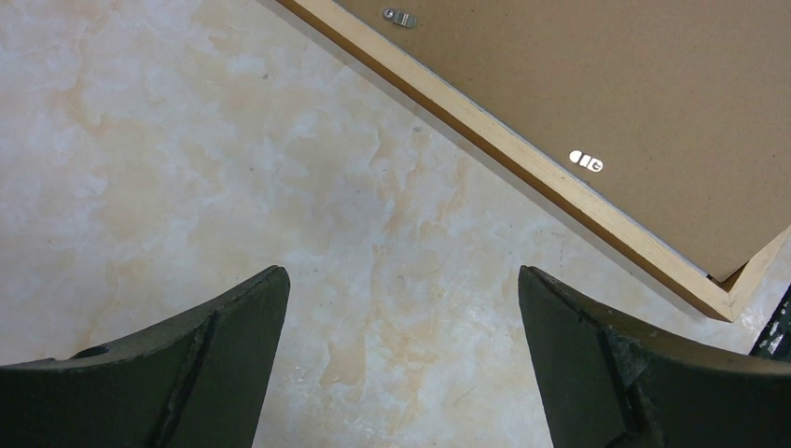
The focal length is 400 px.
Input: How should I move, left or right, to get my gripper in line with the plain brown rectangular backing board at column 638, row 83?
(1) right
(2) left
Output: 1
Input: how much further forward from the fingertips to the plain brown rectangular backing board
(1) 16.7 centimeters
(2) 9.2 centimeters
Output: 1
